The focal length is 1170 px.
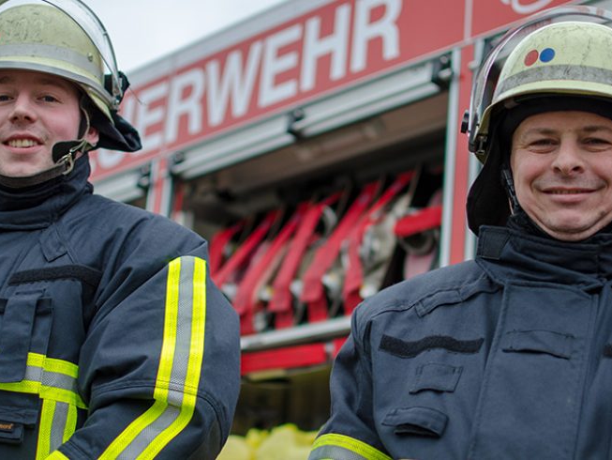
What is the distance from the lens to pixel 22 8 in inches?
107

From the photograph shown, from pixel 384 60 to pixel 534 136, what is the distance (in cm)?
227

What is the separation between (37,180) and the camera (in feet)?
8.11

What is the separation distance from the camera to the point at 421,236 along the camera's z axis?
14.5 ft

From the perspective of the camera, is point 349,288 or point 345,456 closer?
point 345,456

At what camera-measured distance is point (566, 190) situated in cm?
207

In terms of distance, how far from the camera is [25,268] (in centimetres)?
234

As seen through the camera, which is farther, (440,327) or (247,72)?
(247,72)

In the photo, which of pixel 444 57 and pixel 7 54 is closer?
pixel 7 54

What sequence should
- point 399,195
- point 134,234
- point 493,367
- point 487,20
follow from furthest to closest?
point 399,195 → point 487,20 → point 134,234 → point 493,367

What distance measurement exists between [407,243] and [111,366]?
7.97 ft

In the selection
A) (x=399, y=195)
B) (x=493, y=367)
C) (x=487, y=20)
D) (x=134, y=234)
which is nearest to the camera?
(x=493, y=367)

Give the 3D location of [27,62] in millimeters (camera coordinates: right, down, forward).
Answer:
(-599, -360, 2513)

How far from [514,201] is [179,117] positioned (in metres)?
3.29

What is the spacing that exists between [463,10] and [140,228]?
80.5 inches

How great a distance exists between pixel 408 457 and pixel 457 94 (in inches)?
88.5

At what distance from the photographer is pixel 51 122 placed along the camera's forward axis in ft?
8.15

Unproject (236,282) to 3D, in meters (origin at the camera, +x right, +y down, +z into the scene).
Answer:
(-0.31, 0.23, 5.25)

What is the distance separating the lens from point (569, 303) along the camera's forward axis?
197cm

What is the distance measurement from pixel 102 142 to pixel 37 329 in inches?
23.7

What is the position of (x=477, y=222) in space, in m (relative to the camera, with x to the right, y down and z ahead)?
(0.36, -0.01, 2.42)

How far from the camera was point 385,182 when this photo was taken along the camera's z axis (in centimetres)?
506

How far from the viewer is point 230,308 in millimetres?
2348
